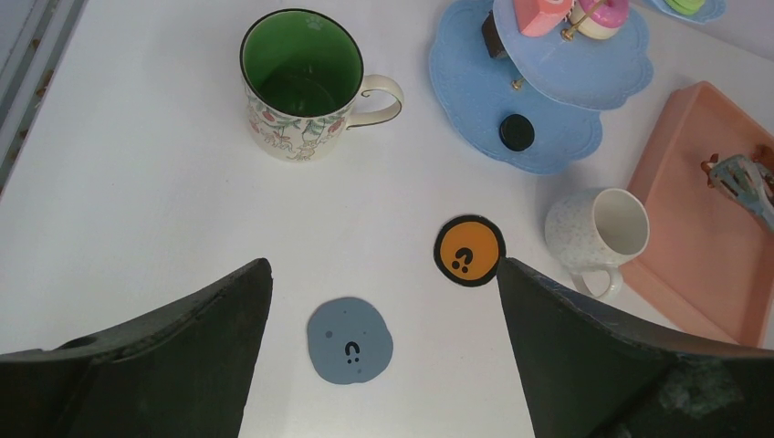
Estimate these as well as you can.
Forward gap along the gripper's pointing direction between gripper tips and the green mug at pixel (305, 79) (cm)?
30.3
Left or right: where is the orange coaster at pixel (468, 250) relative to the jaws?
right
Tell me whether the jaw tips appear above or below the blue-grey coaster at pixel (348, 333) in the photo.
above
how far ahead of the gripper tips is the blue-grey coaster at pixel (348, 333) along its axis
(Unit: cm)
8.1
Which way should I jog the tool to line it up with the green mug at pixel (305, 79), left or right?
left
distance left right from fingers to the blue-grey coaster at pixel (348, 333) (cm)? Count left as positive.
3.9
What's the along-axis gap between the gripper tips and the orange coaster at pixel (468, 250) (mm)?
178
